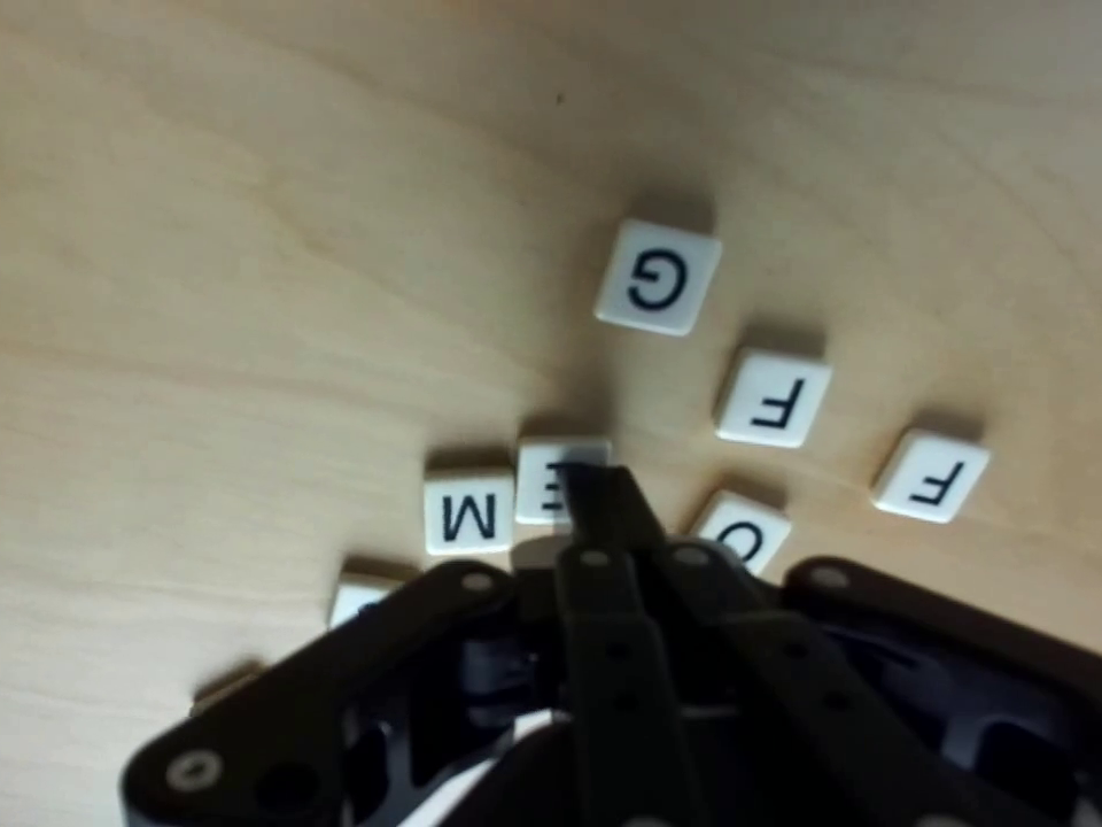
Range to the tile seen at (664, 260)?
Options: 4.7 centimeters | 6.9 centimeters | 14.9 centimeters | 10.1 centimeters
14.9 centimeters

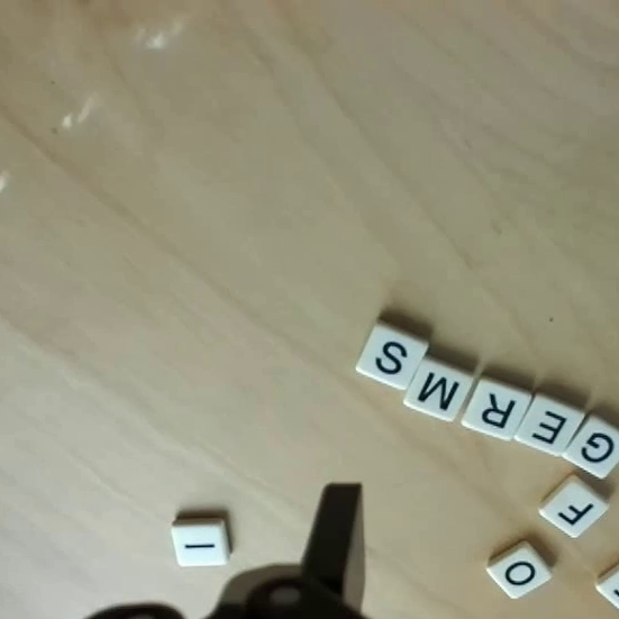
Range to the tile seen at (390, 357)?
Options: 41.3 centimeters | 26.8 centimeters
26.8 centimeters

